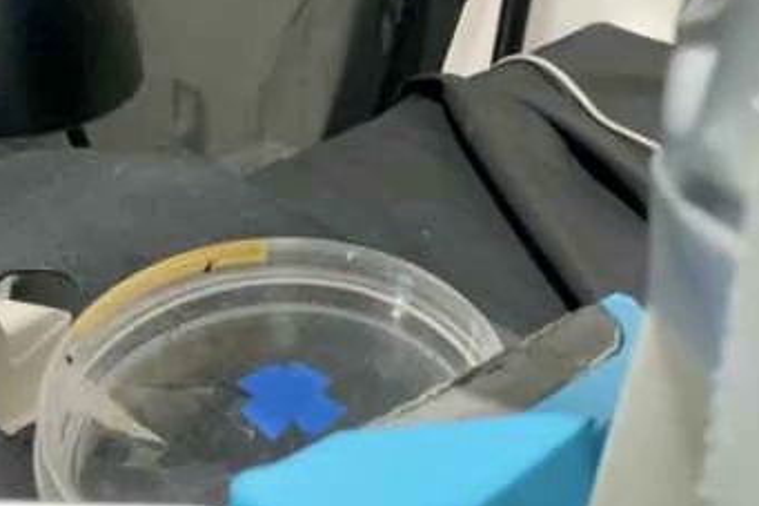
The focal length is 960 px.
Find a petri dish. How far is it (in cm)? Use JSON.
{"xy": [230, 355], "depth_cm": 22.9}
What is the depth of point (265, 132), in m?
1.038
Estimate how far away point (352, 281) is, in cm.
23.8
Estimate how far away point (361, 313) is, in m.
0.237
